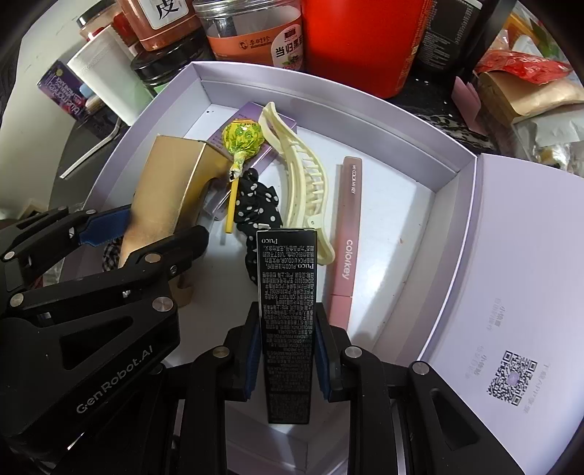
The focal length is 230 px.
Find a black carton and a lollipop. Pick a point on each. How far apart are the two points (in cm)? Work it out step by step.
Black carton: at (286, 322), depth ≈ 9.8 cm
Lollipop: at (242, 141), depth ≈ 12.0 cm
Gap in the image plane ≈ 10.0 cm
Depth gap = 12.0 − 9.8 = 2.2 cm
Distance = √(gap in the image plane² + depth gap²) = √(10.0² + 2.2²) = 10.2 cm
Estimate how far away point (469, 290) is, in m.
0.072
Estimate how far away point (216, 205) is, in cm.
13.6
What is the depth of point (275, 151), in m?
0.145
